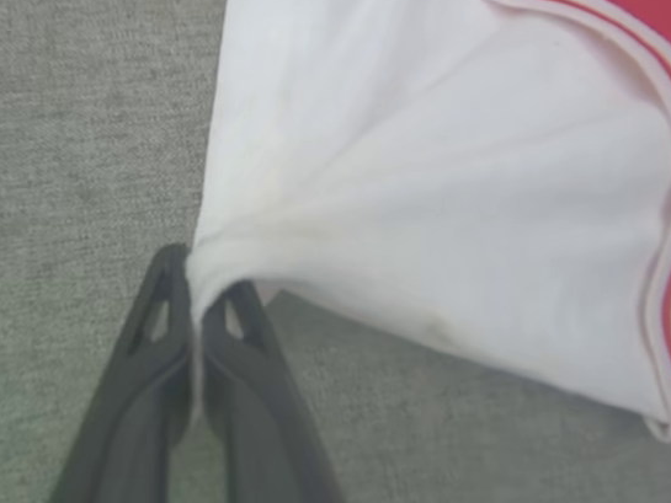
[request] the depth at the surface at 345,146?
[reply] 13.3 centimetres.
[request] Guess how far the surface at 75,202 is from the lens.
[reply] 12.5 centimetres.
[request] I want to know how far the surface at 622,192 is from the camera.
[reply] 14.4 centimetres.
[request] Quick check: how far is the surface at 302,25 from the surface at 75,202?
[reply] 6.7 centimetres.
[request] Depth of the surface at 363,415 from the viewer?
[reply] 13.1 centimetres.
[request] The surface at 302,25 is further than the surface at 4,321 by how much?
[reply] 2.5 centimetres.
